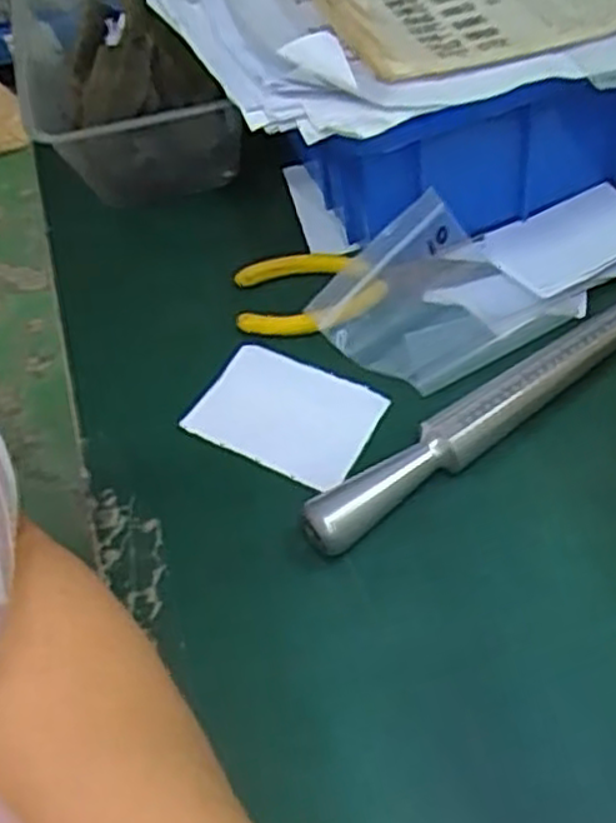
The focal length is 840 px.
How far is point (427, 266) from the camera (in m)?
0.356
